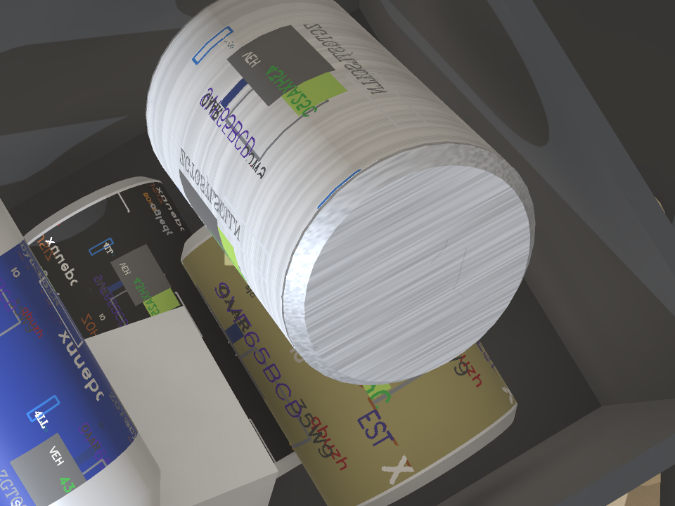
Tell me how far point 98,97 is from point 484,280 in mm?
190

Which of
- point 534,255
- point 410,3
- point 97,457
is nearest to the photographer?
point 97,457

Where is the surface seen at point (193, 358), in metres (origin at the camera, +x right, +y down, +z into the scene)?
(-0.046, 0.033, 0.494)

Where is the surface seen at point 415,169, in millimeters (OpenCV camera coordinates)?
(19, -21, 383)

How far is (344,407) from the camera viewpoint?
0.50 m

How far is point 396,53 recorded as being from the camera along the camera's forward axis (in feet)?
2.00

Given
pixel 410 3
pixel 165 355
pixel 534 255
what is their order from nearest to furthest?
pixel 165 355
pixel 410 3
pixel 534 255

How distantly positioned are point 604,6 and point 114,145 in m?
0.21

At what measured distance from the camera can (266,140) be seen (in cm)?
40.7

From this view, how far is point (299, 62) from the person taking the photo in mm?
422

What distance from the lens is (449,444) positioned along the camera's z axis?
501mm

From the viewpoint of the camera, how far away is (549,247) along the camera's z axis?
534mm

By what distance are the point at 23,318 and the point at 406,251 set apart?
4.09 inches

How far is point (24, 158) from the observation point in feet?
1.85

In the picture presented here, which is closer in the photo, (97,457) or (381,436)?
(97,457)

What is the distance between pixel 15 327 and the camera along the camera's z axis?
41.1cm

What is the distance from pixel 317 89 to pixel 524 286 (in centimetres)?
23.0

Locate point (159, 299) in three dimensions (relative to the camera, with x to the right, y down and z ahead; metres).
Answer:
(-0.063, 0.016, 0.553)

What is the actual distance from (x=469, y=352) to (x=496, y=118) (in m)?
0.08

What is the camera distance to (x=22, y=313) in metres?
0.41

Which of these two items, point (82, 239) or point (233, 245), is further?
point (82, 239)

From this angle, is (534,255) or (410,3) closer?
(410,3)

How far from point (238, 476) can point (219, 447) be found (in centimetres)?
1.1
